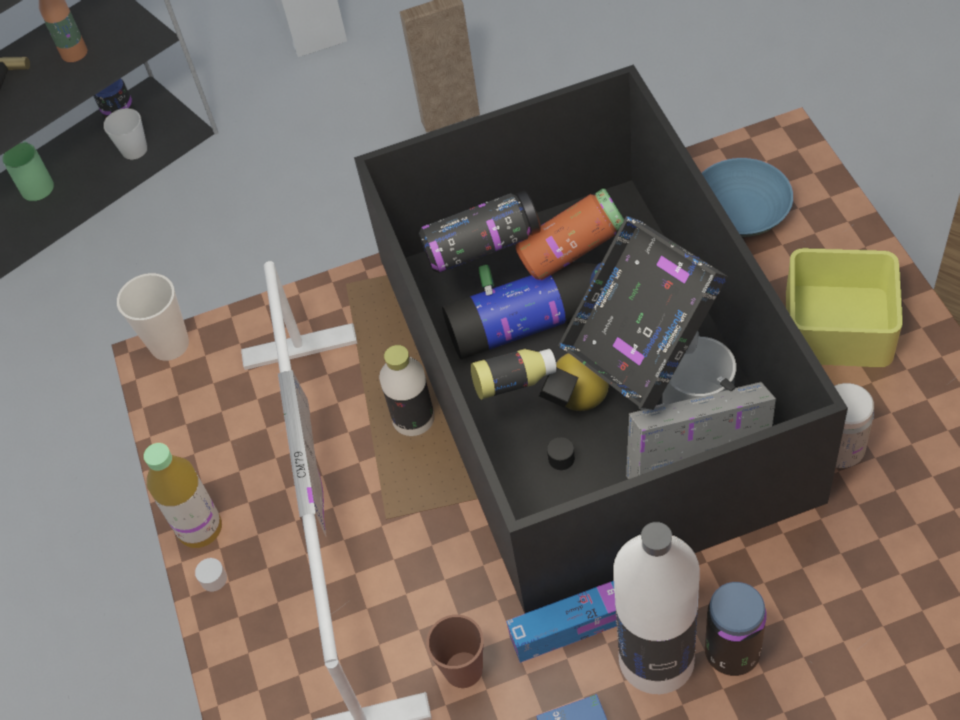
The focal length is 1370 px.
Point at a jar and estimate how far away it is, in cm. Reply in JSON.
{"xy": [735, 628], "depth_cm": 147.7}
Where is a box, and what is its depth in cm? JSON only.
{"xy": [695, 426], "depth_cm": 162.7}
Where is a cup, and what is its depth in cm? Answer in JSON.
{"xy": [457, 649], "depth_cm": 161.9}
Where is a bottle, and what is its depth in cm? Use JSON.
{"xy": [656, 610], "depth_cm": 138.6}
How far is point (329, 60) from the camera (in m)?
3.440
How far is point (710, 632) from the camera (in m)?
1.518
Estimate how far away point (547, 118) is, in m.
1.858
